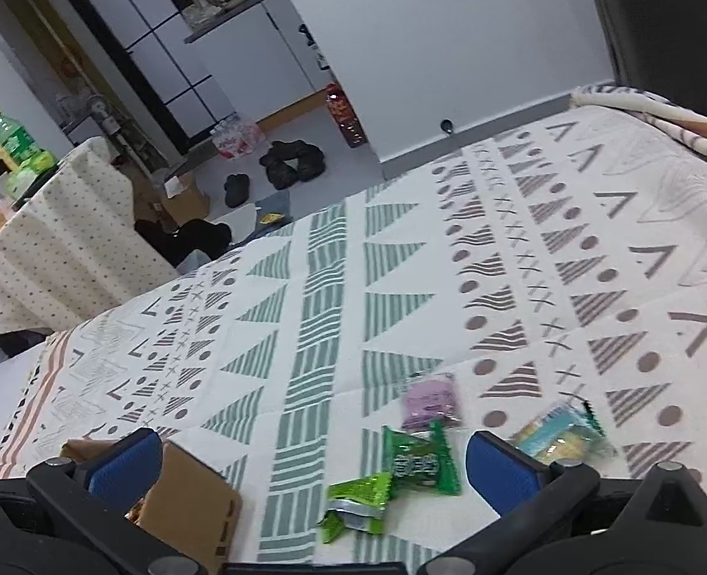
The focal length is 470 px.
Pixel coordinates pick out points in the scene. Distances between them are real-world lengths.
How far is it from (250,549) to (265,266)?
0.396 metres

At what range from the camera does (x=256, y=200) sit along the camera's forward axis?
2.068m

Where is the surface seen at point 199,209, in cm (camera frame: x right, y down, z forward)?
(-73.5, -38.1, 217.3)

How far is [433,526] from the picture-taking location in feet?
0.921

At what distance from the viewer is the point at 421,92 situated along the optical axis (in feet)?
4.832

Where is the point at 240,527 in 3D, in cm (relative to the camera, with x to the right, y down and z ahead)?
(-9.1, 19.7, 34.4)

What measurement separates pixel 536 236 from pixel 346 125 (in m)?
1.612

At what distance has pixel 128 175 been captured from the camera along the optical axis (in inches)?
83.00

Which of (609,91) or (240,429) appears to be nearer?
(240,429)

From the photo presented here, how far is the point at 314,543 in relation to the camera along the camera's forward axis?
1.003 ft

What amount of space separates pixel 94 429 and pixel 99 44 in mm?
3282

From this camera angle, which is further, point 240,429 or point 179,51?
point 179,51

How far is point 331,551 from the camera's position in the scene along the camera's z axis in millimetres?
295

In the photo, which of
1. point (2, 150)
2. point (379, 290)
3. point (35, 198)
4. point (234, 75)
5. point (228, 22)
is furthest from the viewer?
point (234, 75)

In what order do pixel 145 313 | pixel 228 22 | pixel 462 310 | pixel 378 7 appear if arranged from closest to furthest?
pixel 462 310 → pixel 145 313 → pixel 378 7 → pixel 228 22

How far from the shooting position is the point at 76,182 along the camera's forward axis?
3.051 ft

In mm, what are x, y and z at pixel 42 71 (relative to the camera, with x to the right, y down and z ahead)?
(-2170, -1598, 2575)

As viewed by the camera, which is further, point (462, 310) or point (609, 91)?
point (609, 91)

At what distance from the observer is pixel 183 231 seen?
1.792 m

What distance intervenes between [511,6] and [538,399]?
1.403m

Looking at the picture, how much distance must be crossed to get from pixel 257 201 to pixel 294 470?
1812 mm

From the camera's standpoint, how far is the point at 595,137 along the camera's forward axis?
0.480 m

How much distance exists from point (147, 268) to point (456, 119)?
1.112 metres
